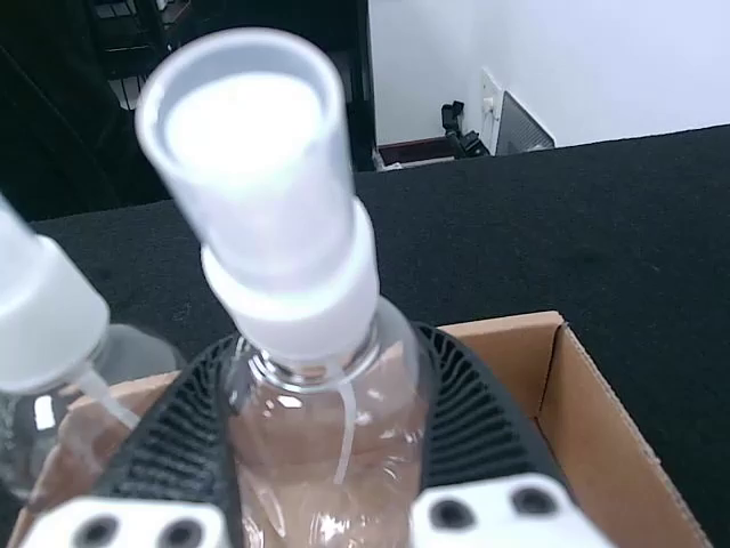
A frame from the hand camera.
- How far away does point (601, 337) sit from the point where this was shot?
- Looks like 21.6 cm.
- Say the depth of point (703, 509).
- Estimated at 16.3 cm.
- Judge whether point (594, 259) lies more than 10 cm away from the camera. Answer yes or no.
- yes
